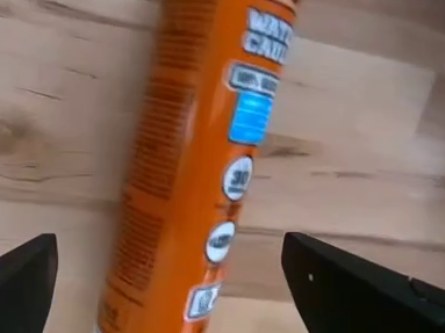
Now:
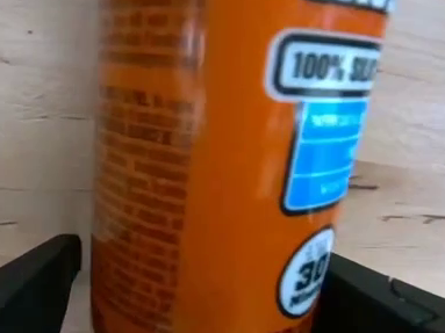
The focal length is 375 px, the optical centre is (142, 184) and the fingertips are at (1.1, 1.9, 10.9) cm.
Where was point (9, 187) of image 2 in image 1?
[86, 151]
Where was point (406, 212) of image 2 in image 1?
[327, 170]
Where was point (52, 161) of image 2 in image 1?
[112, 136]
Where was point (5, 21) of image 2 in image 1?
[97, 56]
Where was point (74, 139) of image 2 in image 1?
[126, 123]
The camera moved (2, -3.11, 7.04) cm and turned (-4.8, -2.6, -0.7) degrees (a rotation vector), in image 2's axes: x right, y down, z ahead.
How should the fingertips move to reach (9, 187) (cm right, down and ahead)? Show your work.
Match in image 1: (86, 151)
Lens distortion: small
Without the rotation = (86, 151) rotated by (4.8, 2.6, 0.7) degrees = (103, 119)
Shift in x = 103 - 9 = 94 px
Pixels from centre = 103 - 142 = -39 px
Depth = (focal length · move right - pixels from centre · move ahead) / shift = (375 · 2 - (-39) · 7.04) / 94 = (750 - (-274.56)) / 94 = 1024.56 / 94 = 10.9 cm
Right of the camera = (x - centre x) · depth / focal length = (9 - 142) · 10.9 / 375 = -3.9 cm
Down from the camera = (y - centre y) · depth / focal length = (187 - 184) · 10.9 / 375 = 0.1 cm
From the fingertips = (right, down, depth) - fingertips = (-3.9, 0.1, 10.9) - (1.1, 1.9, 10.9) = (-5.0, -1.8, 0.0) cm
If I closed now, would that point be between the fingertips? maybe
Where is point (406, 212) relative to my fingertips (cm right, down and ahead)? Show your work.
Match in image 1: (327, 170)
Lens distortion: small
Without the rotation = (327, 170) rotated by (4.8, 2.6, 0.7) degrees = (350, 140)
Shift in y = 140 - 212 = -72 px
Pixels from centre = 140 - 184 = -44 px
Depth = (focal length · move down - pixels from centre · move ahead) / shift = (375 · (-3.11) - (-44) · 7.04) / (-72) = (-1166.25 - (-309.76)) / (-72) = -856.49 / (-72) = 11.9 cm
Right of the camera = (x - centre x) · depth / focal length = (406 - 142) · 11.9 / 375 = 8.4 cm
Down from the camera = (y - centre y) · depth / focal length = (212 - 184) · 11.9 / 375 = 0.9 cm
From the fingertips = (right, down, depth) - fingertips = (8.4, 0.9, 11.9) - (1.1, 1.9, 10.9) = (7.3, -1.0, 1.0) cm
If I closed now, would that point be between the fingertips? no
